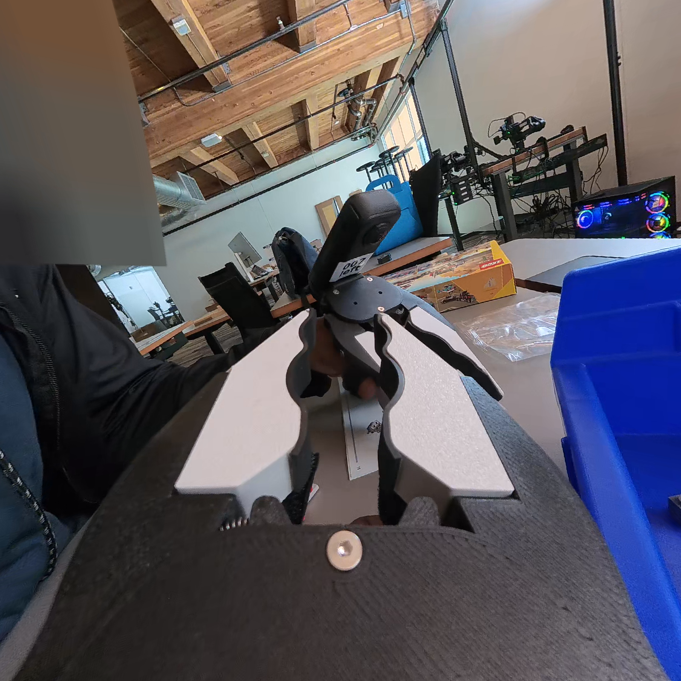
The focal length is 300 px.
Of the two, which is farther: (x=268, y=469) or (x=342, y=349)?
(x=342, y=349)

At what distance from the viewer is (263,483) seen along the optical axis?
0.215 feet

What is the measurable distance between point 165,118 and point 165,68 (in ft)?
1.87

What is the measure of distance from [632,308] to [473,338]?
0.616 ft

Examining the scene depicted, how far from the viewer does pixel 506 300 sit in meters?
0.41

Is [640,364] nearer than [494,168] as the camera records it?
Yes

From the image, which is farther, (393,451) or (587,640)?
(393,451)

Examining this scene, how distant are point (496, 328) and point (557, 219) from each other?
278.3 centimetres

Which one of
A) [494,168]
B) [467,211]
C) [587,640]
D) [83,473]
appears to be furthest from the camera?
[467,211]

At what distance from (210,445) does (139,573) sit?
0.03 metres

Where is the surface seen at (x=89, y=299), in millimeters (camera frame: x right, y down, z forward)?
(-1713, -278, 2113)

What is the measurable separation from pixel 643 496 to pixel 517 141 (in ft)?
9.99

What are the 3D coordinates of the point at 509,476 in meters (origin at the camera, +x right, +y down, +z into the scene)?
(0.037, 0.030, 0.066)

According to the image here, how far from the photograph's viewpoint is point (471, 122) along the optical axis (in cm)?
386.6

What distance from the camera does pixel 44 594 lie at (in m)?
0.25

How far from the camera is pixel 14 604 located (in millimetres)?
248

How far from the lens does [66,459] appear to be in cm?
34.0

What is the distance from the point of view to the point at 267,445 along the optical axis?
0.236ft

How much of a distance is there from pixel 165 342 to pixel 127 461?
2.00 metres

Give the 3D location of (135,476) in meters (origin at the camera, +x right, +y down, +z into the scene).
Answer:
(-0.044, 0.029, 0.065)

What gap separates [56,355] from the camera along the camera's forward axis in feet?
1.09

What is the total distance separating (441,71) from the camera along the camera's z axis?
374.3 centimetres

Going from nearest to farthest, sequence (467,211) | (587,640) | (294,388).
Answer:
(587,640) < (294,388) < (467,211)
